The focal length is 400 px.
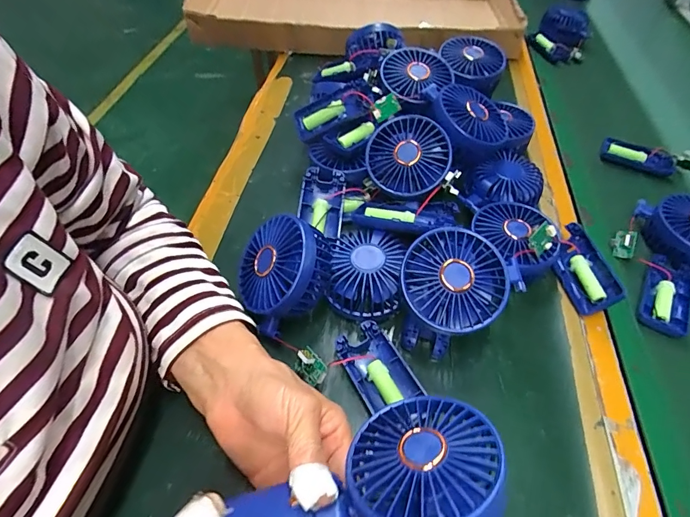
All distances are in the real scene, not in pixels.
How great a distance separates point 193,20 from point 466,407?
0.713m

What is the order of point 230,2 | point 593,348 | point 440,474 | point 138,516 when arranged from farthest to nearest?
point 230,2 → point 593,348 → point 138,516 → point 440,474

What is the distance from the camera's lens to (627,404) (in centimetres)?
30.8

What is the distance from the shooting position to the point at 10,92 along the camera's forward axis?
22.7 cm

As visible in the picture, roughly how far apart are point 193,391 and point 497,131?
0.385m

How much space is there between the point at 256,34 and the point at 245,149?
24.7cm

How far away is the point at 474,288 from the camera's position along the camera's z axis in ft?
0.993

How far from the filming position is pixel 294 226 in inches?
13.23

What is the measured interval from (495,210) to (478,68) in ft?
0.763

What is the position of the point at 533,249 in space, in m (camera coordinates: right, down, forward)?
(0.172, -0.008, 0.341)

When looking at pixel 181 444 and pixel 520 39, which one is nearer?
pixel 181 444

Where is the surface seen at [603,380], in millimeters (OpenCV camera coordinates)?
(225, 106, 320)

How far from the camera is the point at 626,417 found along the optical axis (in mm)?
302

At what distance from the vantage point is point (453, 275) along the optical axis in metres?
0.304

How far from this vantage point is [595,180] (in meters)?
0.555

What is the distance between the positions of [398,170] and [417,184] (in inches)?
0.98

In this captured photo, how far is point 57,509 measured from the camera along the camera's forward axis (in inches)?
8.50

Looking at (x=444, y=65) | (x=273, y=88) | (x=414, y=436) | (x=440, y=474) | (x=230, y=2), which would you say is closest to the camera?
(x=440, y=474)

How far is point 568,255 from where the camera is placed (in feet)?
1.262

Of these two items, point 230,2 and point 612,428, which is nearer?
point 612,428

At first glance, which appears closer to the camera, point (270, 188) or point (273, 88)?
point (270, 188)

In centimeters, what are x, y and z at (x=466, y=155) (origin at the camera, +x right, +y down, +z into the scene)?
(13.5, -11.3, 42.1)

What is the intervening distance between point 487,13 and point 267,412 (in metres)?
0.887
